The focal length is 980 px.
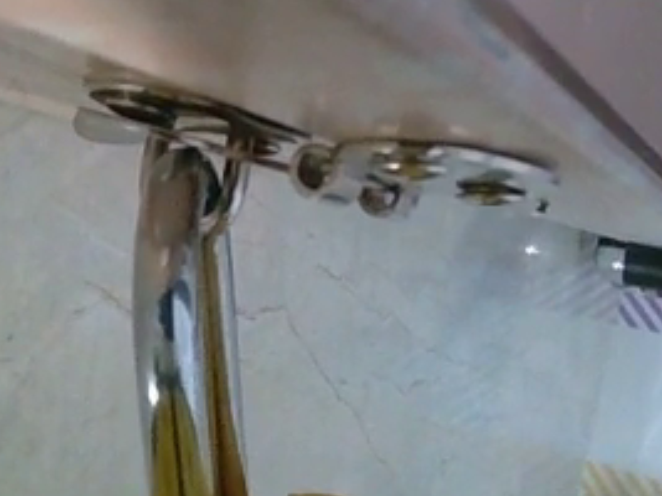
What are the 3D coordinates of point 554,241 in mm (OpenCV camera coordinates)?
(93, -3, 423)

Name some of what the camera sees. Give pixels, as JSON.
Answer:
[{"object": "clasp", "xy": [189, 117]}]

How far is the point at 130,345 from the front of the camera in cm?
16.7

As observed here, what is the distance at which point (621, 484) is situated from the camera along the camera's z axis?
62.3cm

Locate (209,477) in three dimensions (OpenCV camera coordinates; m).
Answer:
(-0.009, 0.016, 0.070)

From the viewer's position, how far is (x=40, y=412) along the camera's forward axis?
0.149 meters

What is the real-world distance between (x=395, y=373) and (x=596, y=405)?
32.6 centimetres

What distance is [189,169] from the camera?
0.232 feet

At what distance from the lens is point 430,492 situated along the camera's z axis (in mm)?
330

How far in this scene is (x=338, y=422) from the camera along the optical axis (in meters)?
0.254

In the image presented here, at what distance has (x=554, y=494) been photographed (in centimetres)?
51.0

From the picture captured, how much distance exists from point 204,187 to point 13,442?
9.0 centimetres

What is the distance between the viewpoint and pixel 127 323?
0.165 m
